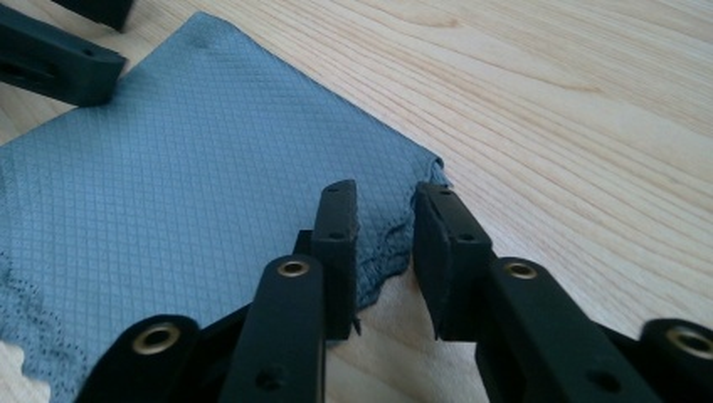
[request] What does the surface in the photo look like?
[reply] It is a pale surface with a wood-grain pattern.
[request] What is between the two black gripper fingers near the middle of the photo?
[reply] A gathered edge of the blue cloth is between the two fingers.
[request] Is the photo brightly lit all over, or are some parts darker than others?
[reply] The lighting is uneven, with the right side brighter and the black gripper parts looking quite dark.
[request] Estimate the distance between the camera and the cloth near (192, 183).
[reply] ~0.124 m.
